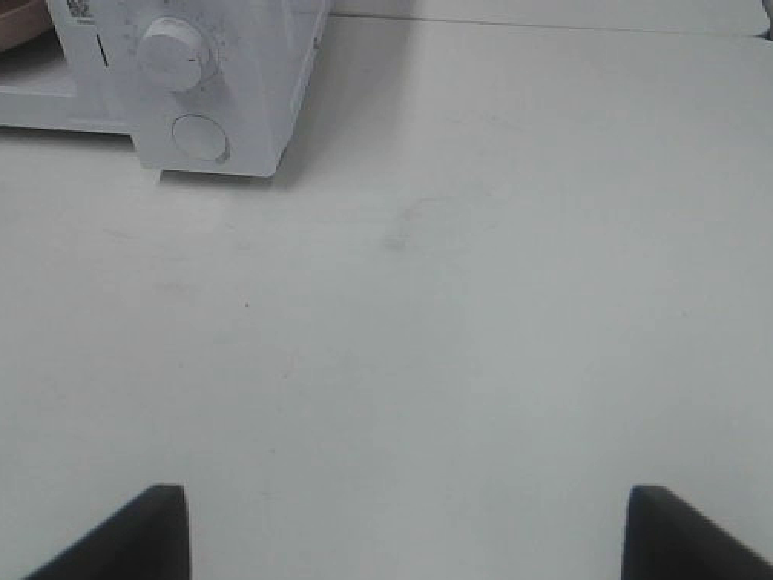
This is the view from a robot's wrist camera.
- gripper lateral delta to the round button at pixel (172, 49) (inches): left: 5
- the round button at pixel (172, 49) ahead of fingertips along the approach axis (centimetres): 36
